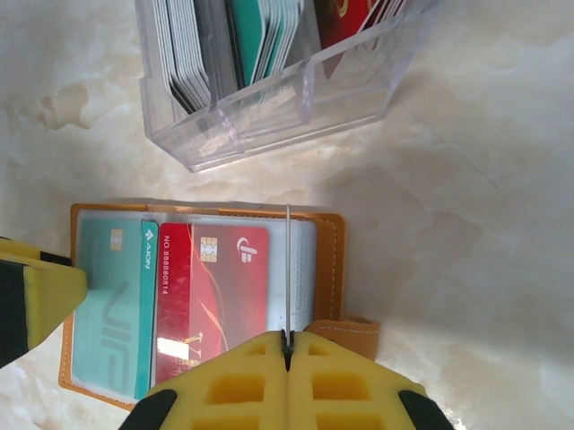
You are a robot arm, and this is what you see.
- the red card seen at (212, 284) distance along gripper axis: 5.9 centimeters.
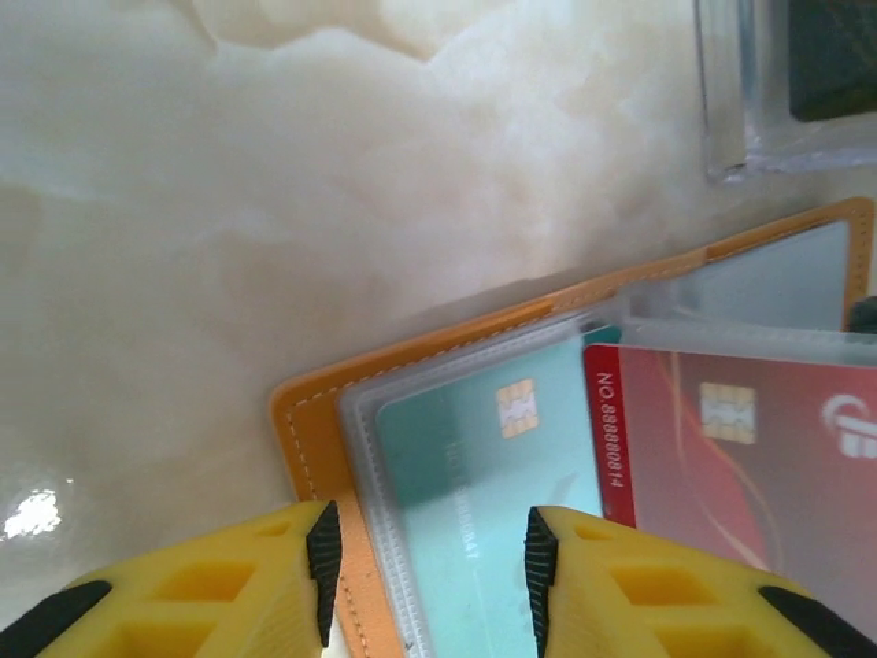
- the teal card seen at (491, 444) distance along gripper axis: 2.0 centimeters.
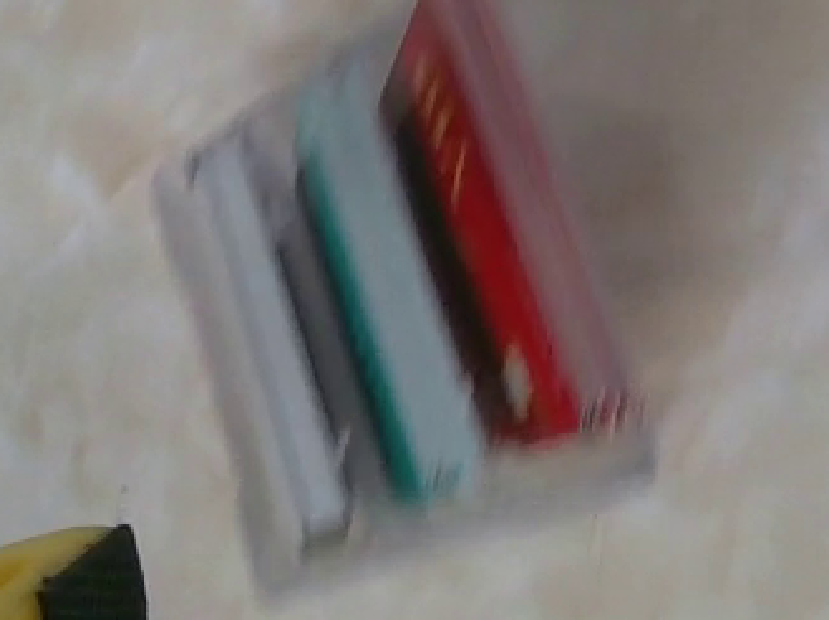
- the teal credit card seen at (351, 192) distance along gripper axis: 11.0 centimeters.
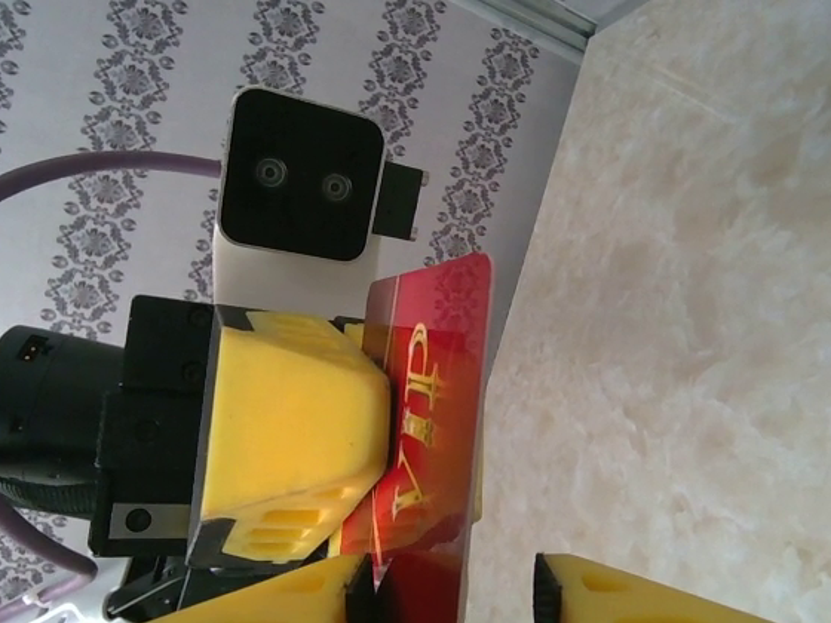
- the red credit card distance along gripper axis: 1.4 centimeters.
